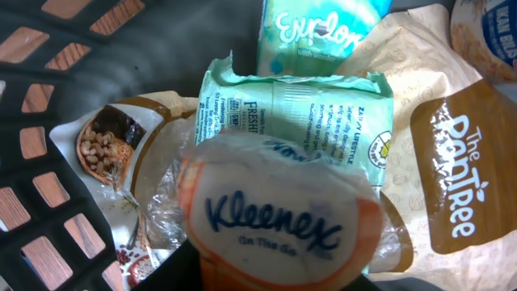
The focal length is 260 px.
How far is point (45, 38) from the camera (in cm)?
11.0
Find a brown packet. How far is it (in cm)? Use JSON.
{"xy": [467, 262], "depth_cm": 11.9}
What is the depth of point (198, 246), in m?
0.06
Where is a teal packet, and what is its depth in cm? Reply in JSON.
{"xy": [325, 112], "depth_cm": 8.3}
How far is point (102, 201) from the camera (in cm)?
13.9
